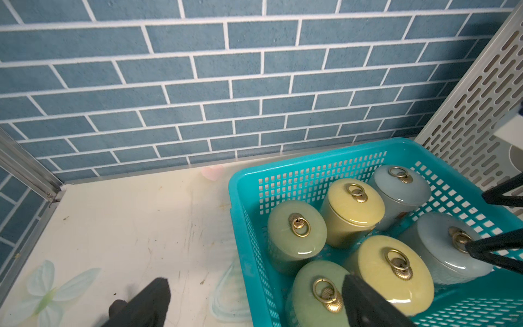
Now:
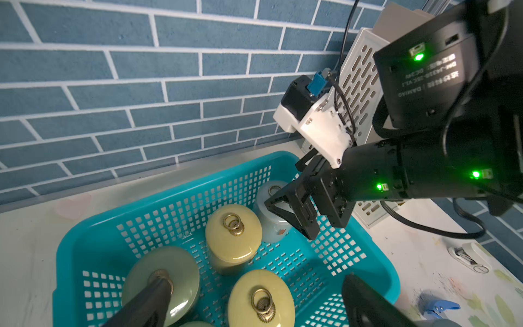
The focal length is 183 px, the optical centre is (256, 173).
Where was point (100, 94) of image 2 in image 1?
[248, 86]
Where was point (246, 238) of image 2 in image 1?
[370, 207]
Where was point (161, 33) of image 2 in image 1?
[303, 34]
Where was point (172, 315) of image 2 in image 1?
[310, 251]
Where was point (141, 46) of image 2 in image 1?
[286, 46]
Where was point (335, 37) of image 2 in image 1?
[474, 19]
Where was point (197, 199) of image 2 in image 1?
[316, 171]
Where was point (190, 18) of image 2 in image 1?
[328, 19]
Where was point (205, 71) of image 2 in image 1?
[327, 65]
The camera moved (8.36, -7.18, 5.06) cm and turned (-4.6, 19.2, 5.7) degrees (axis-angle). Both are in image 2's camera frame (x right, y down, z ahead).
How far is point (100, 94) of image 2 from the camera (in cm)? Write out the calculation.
Same point in image 1: (248, 86)
Lens distortion: small
With the camera's turn undone = (248, 86) rotated by (4.6, -19.2, -5.7) degrees = (170, 63)
Shift in x = 170 - 100 = 70 px
Pixels from centre = 170 - 256 = -86 px
Depth = (focal length · move right - pixels from centre · move ahead) / shift = (183 · 8.36 - (-86) · 5.06) / 70 = (1529.88 - (-435.16)) / 70 = 1965.04 / 70 = 28.1 cm
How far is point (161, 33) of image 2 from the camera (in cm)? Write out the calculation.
Same point in image 1: (303, 34)
Lens distortion: small, but non-square pixels can throw off triangulation
Depth ≈ 25.6 cm
